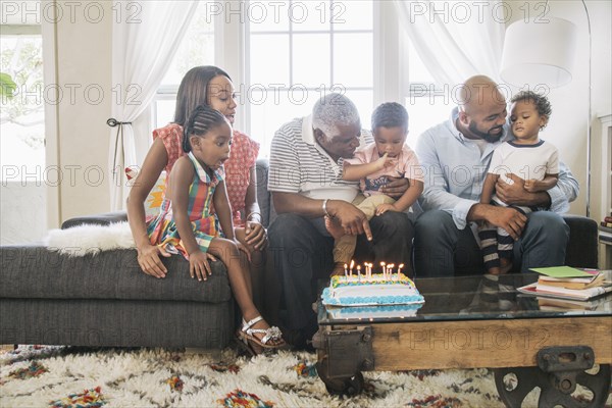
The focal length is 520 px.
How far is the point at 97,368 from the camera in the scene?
5.89 ft

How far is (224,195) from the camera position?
2064 mm

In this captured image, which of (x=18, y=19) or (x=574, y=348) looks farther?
(x=18, y=19)

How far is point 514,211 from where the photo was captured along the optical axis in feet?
6.94

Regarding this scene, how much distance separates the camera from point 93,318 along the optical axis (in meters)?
1.92

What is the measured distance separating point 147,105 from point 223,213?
166 centimetres

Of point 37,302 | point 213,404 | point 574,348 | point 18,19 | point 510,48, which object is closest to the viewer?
point 574,348

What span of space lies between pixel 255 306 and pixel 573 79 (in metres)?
2.48

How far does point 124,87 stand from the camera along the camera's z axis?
132 inches

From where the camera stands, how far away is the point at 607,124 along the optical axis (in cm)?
304

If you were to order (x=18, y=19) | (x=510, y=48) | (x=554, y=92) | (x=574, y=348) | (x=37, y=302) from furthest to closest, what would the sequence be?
1. (x=18, y=19)
2. (x=554, y=92)
3. (x=510, y=48)
4. (x=37, y=302)
5. (x=574, y=348)

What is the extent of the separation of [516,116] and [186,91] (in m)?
1.43

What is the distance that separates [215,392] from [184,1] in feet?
8.55

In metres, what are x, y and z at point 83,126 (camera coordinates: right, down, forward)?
(-1.50, -0.52, 3.49)

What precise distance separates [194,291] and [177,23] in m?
2.13

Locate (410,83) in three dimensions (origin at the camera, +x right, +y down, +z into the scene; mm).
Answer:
(680, -786, 3371)

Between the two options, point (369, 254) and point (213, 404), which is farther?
point (369, 254)

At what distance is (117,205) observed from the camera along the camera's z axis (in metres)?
3.35

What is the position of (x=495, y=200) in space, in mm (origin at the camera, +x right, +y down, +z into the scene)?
(837, -16, 2295)

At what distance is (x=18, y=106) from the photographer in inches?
196

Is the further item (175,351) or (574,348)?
(175,351)

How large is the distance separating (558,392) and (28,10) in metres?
5.23

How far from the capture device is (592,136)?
10.5 feet
